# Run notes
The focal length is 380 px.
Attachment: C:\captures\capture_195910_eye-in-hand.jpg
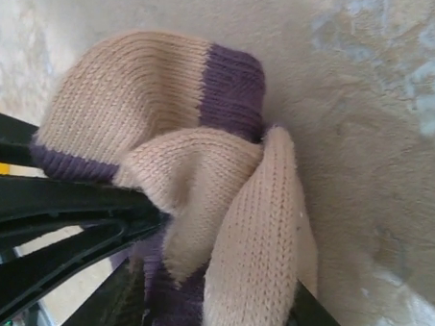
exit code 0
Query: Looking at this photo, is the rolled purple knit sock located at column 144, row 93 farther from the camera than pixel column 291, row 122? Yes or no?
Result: no
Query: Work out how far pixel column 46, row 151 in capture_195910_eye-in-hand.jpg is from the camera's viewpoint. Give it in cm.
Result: 9.2cm
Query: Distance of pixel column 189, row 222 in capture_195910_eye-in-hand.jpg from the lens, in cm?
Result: 9.1cm
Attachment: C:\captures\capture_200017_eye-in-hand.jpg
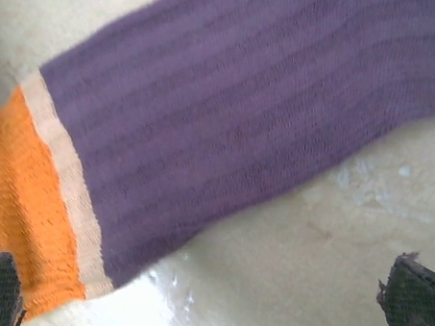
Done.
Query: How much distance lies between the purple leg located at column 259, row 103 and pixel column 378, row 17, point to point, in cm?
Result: 5.1cm
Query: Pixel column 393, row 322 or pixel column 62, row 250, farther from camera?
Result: pixel column 62, row 250
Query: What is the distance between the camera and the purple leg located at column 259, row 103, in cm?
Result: 13.9cm
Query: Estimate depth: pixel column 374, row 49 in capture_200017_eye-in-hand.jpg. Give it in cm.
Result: 13.2cm
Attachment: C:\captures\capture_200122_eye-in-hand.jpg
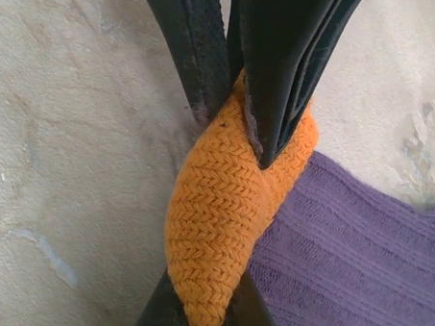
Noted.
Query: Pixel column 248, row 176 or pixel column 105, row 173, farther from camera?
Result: pixel column 105, row 173
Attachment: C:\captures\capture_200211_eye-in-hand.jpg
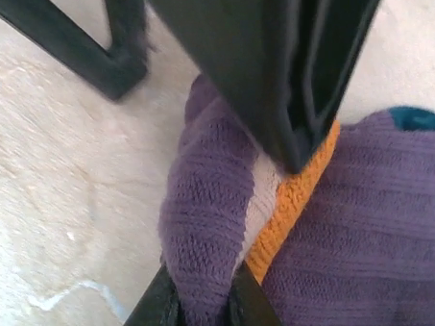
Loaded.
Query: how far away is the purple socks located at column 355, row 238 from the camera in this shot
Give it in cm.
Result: 11.2cm
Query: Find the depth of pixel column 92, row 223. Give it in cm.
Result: 10.9cm
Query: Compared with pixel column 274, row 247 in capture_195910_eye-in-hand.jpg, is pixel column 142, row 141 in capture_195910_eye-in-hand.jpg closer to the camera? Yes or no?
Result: no
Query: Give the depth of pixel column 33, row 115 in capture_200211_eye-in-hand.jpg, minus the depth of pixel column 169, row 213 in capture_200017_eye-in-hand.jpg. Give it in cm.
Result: -2.5cm
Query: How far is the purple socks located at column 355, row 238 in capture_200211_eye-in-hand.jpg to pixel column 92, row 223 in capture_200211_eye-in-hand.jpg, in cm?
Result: 7.7cm
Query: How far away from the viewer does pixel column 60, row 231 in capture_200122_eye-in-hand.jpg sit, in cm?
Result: 9.2cm
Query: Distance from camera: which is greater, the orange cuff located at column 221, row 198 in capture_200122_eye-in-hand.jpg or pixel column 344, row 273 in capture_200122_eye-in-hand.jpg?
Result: pixel column 344, row 273 in capture_200122_eye-in-hand.jpg
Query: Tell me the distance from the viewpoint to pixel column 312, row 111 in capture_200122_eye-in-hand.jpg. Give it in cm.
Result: 15.1cm
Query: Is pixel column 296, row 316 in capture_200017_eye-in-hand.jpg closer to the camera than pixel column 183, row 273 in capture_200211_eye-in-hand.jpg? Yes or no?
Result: no
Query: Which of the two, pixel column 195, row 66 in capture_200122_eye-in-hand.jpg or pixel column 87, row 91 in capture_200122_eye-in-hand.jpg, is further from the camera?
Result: pixel column 87, row 91 in capture_200122_eye-in-hand.jpg
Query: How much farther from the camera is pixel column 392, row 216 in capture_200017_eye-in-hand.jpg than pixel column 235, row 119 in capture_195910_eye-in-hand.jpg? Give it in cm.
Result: 2.9cm
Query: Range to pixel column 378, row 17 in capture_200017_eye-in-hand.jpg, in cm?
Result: 13.2cm
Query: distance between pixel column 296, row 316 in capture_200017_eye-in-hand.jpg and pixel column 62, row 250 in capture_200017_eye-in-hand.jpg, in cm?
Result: 8.9cm
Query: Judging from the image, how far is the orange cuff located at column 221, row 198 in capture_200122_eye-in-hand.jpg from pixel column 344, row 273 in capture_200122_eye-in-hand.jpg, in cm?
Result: 7.2cm
